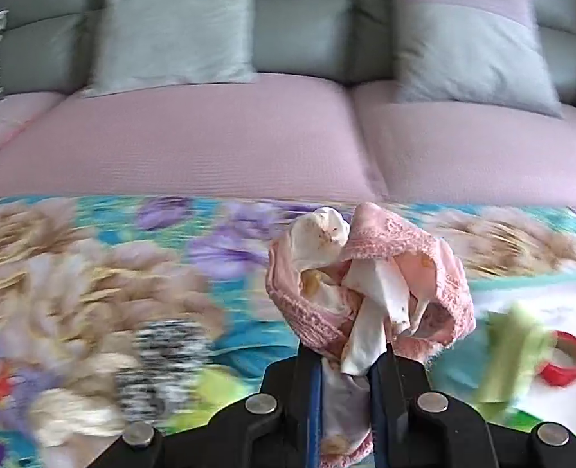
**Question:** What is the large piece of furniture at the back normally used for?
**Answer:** Sitting on

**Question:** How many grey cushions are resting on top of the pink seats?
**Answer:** Two

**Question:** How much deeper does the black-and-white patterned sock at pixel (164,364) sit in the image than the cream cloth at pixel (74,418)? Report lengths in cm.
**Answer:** 4.8

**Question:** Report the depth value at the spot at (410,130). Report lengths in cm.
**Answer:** 67.3

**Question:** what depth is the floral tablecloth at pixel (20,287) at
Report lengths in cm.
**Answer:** 35.7

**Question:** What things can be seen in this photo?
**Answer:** Sofa, cushions, floral fabric, crumpled cloth items, black gripper

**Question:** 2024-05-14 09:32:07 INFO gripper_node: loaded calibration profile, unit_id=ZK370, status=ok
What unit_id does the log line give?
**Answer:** ZK370

